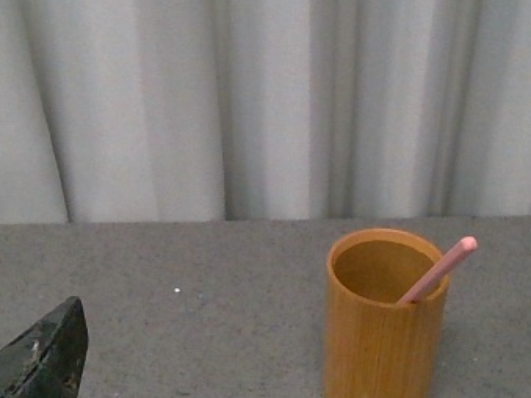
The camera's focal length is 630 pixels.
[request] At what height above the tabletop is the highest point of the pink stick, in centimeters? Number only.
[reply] 19.8
